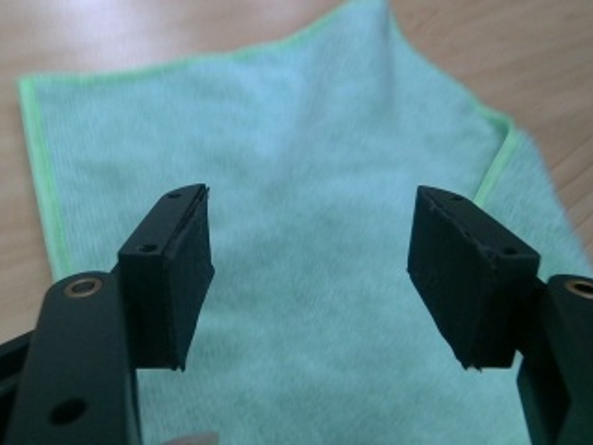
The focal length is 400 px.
Does the spot at pixel (195, 117) fall at a range of less than 4 inches from the camera?
=> Nope
Compare the depth of the spot at pixel (506, 50) and the spot at pixel (454, 184). Which is farther?
=> My answer is the spot at pixel (506, 50).
Along the viewing direction, how far away is the spot at pixel (84, 175) (inches)?
=> Roughly 6.9 inches.
What's the range from the camera to the spot at pixel (2, 280) (inches)?
=> About 5.7 inches.
What distance separates the spot at pixel (273, 76) from the camera (inches)?
=> That's 9.3 inches.
i need the depth for the spot at pixel (165, 99)
(in inches)
=> Looks like 8.3 inches.
Now find how far the spot at pixel (165, 99) is from the spot at pixel (273, 76). (in inches)
=> Roughly 2.5 inches in a straight line.
